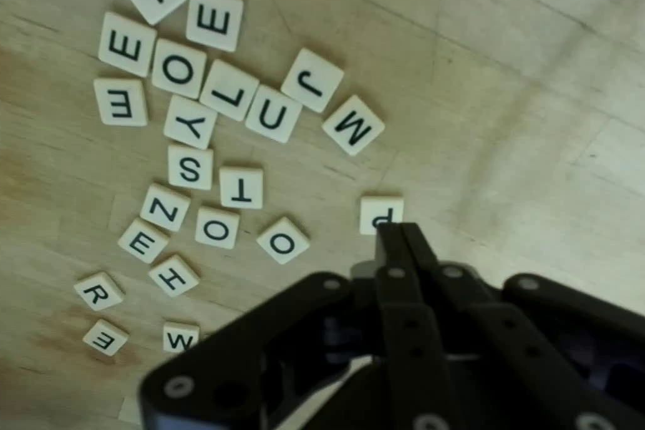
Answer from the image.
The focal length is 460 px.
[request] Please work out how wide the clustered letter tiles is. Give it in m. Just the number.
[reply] 0.019
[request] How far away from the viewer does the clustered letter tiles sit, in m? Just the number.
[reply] 0.196
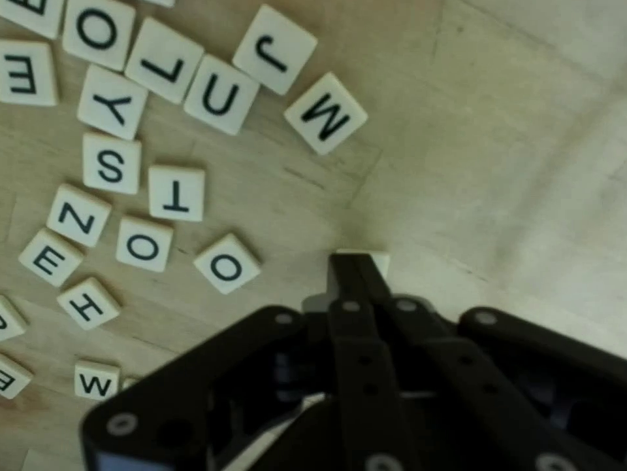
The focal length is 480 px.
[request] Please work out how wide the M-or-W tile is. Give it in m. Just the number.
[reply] 0.019
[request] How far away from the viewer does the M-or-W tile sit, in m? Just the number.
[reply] 0.145
